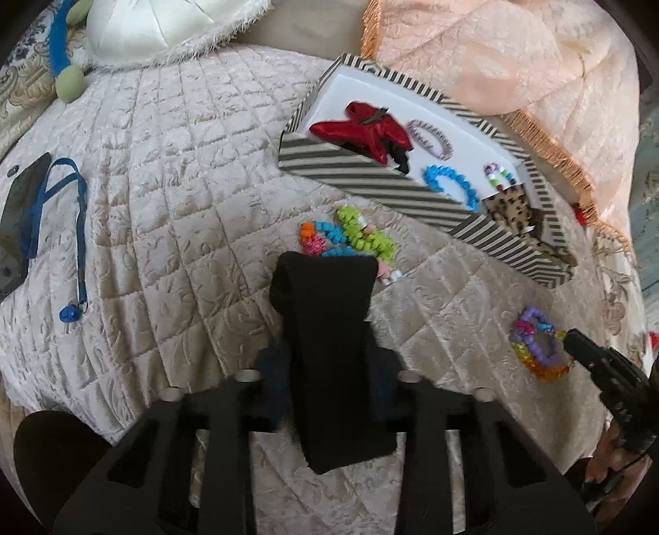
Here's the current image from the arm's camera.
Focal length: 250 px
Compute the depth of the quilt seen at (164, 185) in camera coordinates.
5.9 inches
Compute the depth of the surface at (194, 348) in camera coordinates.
4.5 inches
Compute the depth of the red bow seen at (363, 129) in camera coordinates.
7.1 inches
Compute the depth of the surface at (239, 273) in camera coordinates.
5.4 inches
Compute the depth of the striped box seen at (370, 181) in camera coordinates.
6.5 inches
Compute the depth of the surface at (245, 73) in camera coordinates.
9.4 inches
